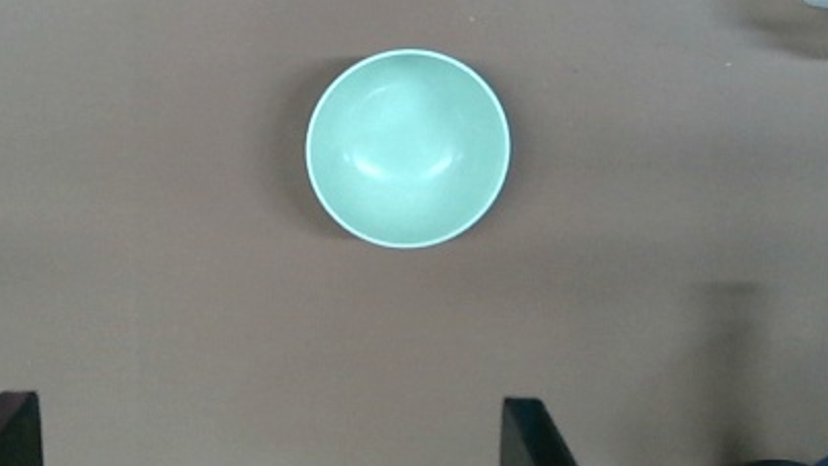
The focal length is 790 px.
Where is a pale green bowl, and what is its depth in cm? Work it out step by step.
Position in the image: (407, 148)
Opposite edges: (305, 149), (510, 149)
Apparent span = 510 − 305 = 205 px
Real span ≈ 13.9 cm
Depth = focal length × real span ÷ apparent span = 790 × 13.9 ÷ 205 = 53.6 cm
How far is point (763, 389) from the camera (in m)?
0.617
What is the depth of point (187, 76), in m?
0.569
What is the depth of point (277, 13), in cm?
56.0
